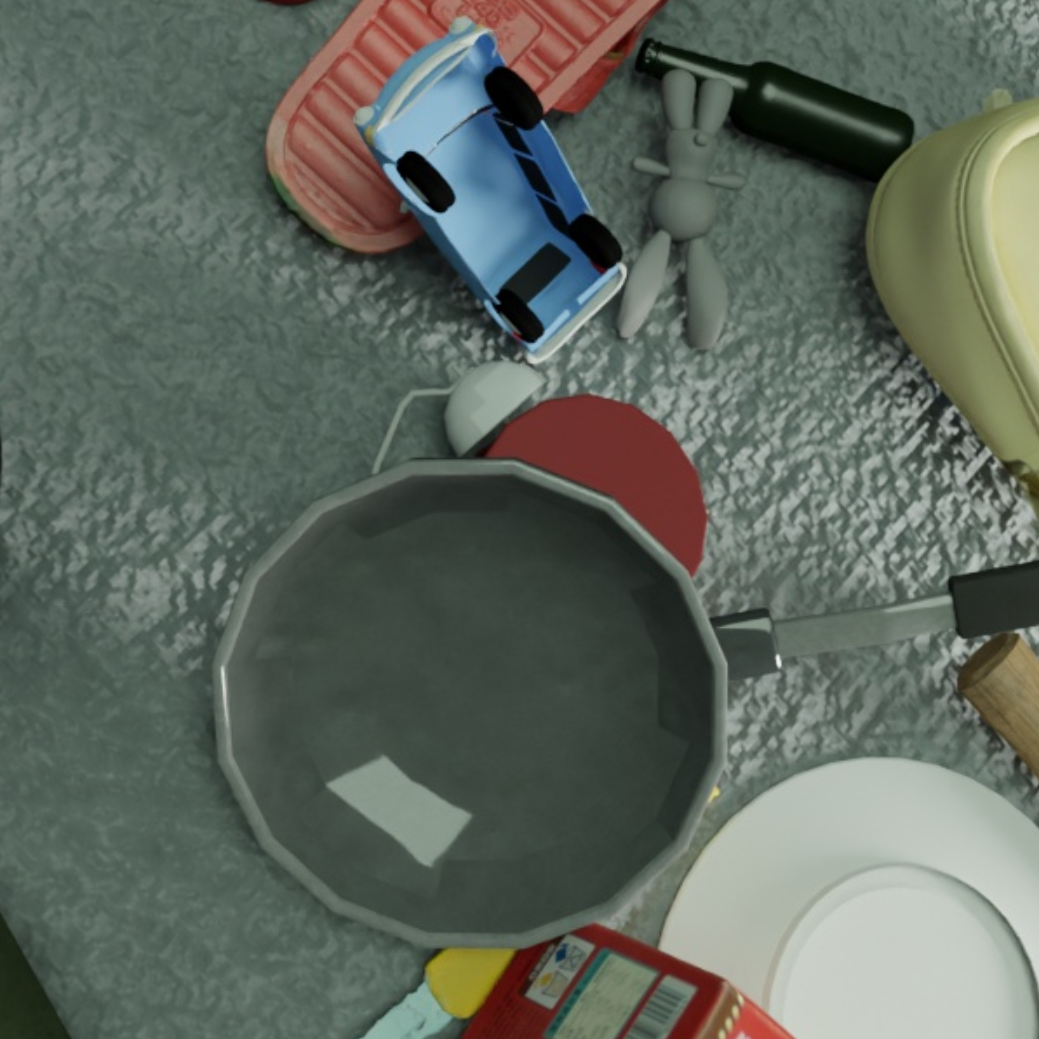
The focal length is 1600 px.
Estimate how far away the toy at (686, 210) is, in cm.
65.9
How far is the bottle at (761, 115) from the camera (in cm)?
68.8
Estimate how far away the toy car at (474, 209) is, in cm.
59.0
